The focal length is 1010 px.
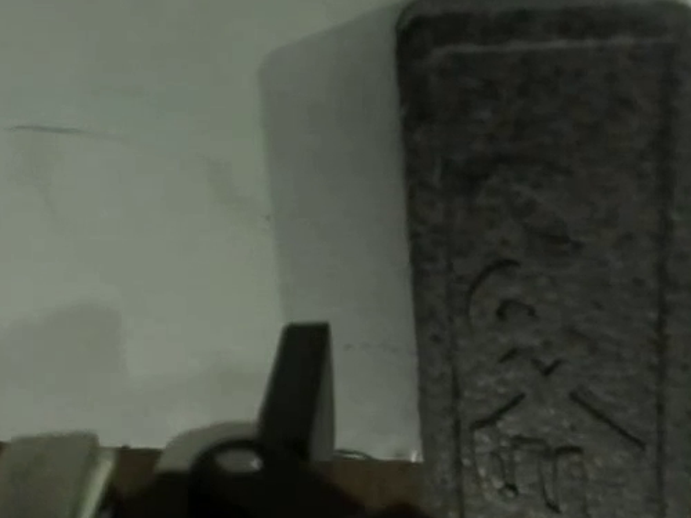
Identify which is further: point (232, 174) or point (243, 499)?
point (232, 174)

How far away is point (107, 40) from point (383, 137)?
0.055 m

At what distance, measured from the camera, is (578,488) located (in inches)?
6.54

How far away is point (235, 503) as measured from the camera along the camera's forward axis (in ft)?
0.350

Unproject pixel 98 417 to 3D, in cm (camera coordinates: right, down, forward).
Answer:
(-5.1, 3.3, 21.6)

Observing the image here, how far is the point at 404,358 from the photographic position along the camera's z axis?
0.201 metres

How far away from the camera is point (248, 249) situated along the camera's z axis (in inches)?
7.90

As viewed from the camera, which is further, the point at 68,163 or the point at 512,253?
the point at 68,163

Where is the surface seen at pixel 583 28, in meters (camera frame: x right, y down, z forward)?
(0.035, -0.034, 0.145)

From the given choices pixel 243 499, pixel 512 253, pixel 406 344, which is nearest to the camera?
pixel 243 499

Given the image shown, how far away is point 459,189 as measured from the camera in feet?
0.507

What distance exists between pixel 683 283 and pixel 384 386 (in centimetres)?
7.0

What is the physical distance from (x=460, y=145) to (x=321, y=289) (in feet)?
0.188

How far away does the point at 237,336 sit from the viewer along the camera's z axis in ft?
0.676

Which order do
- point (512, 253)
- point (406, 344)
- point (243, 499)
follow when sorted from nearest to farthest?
1. point (243, 499)
2. point (512, 253)
3. point (406, 344)

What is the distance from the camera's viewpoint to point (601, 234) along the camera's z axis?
0.500ft

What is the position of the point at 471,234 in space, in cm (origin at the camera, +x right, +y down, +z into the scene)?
(2.0, -0.4, 15.6)

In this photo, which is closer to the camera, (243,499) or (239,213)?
(243,499)

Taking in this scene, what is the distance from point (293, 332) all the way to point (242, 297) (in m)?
0.058

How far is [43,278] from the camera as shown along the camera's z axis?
0.210 metres

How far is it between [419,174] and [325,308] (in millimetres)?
53

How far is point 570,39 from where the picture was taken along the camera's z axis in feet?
0.477

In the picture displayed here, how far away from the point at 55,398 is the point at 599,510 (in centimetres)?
11.4
